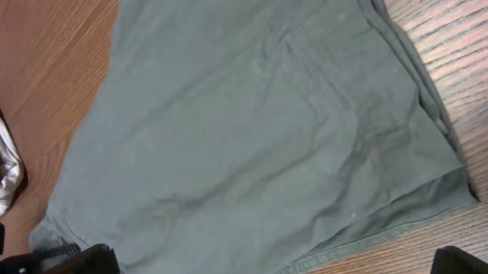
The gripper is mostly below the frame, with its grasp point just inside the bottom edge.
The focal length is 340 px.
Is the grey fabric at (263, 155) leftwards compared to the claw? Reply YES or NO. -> YES
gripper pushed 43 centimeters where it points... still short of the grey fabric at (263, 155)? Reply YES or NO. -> NO
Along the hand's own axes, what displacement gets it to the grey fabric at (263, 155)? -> 1.0 centimeters left, then 6.6 centimeters down, then 19.4 centimeters forward
